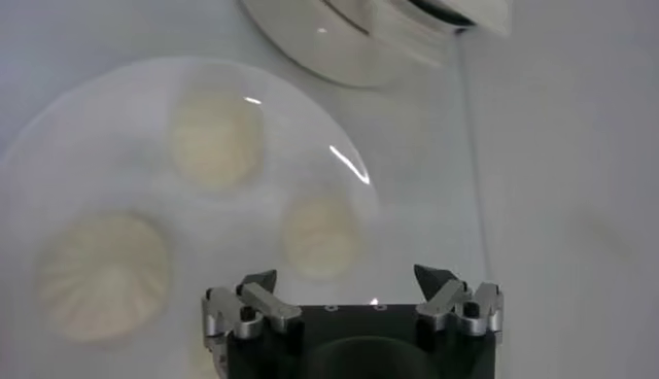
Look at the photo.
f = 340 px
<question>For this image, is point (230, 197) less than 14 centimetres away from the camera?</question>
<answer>No</answer>
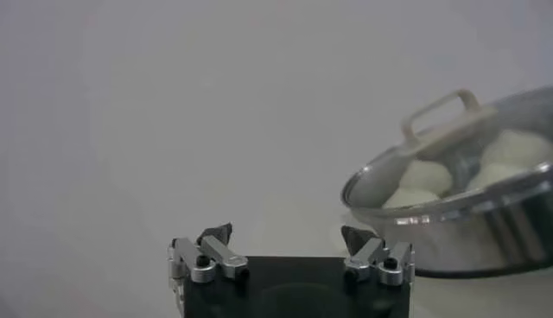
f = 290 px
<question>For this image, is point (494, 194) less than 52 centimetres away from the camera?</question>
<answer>Yes</answer>
